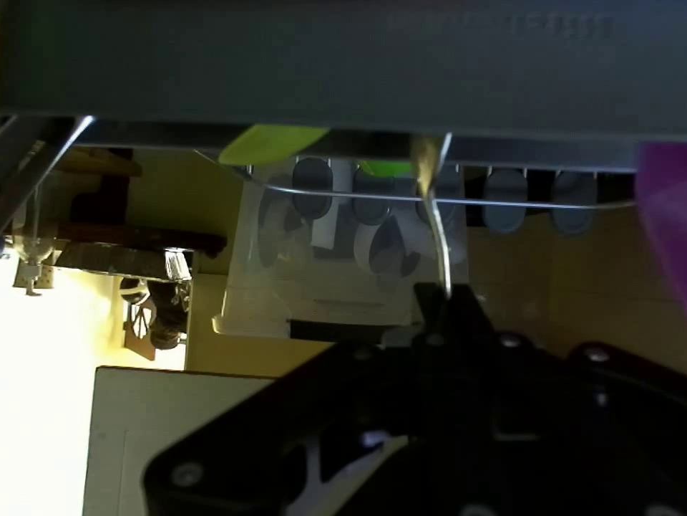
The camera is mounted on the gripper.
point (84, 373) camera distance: 375.8 cm.
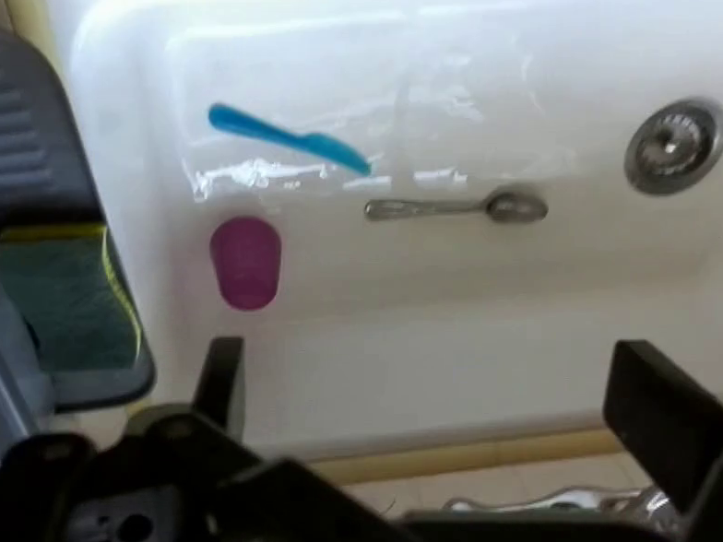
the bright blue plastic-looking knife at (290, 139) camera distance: 67.0 cm.
